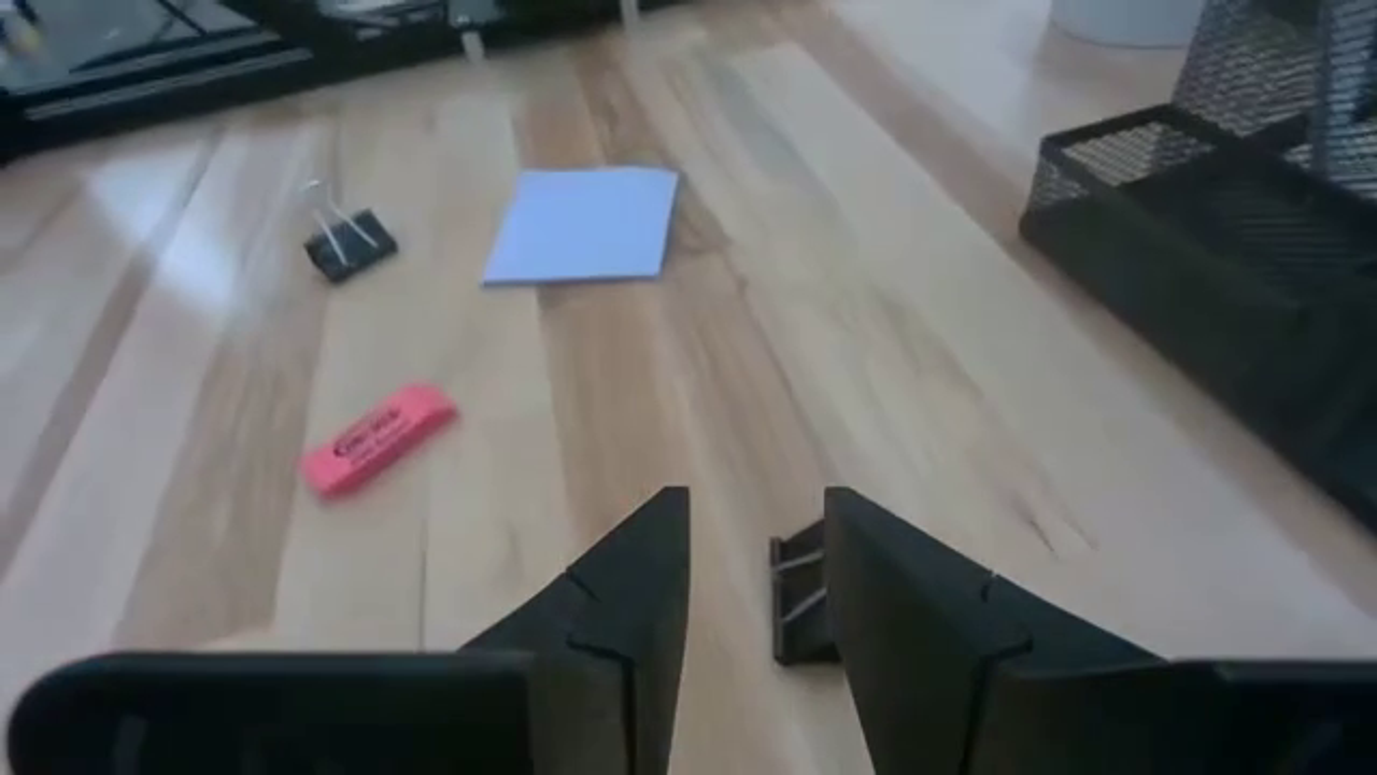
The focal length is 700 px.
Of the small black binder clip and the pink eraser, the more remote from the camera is the small black binder clip.
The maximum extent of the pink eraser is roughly 4.9 centimeters.
